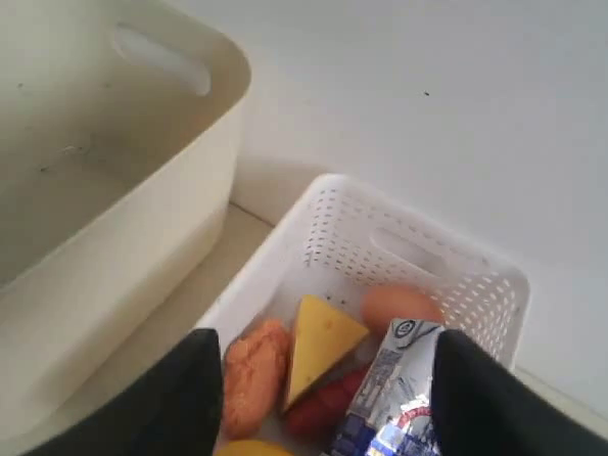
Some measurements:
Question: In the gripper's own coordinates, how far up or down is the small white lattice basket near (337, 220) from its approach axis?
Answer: 0.043 metres down

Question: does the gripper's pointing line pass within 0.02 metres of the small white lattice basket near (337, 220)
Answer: no

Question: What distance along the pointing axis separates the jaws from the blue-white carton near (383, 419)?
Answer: about 0.101 metres

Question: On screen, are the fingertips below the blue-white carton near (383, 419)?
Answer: no

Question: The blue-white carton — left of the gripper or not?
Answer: no

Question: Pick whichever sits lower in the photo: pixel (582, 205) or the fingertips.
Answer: the fingertips

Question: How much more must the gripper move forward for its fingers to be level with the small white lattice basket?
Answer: about 0.220 metres

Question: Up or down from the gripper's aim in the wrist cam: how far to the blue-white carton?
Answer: 0.105 metres down

